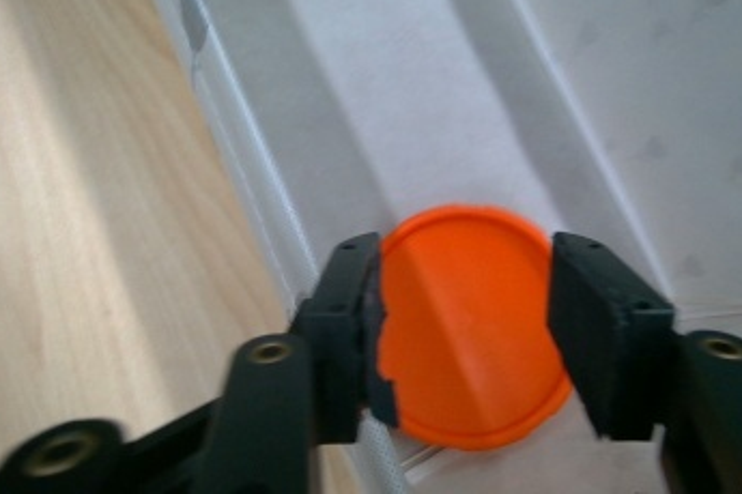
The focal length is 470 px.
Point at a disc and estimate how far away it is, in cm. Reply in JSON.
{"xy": [461, 245], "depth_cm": 30.5}
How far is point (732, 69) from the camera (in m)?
0.28
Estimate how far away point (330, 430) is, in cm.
7.7
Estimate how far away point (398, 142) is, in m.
0.35
